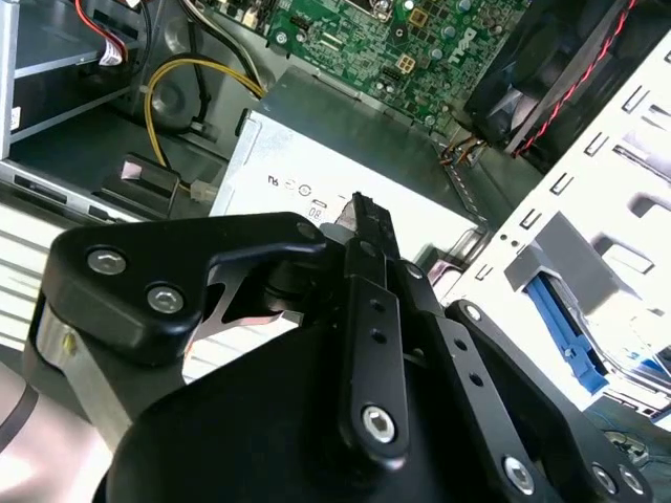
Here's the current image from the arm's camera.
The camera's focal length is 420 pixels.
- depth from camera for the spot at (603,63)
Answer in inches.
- Its depth is about 7.0 inches.
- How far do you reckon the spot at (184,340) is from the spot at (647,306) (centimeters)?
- Approximately 52.5 centimeters.
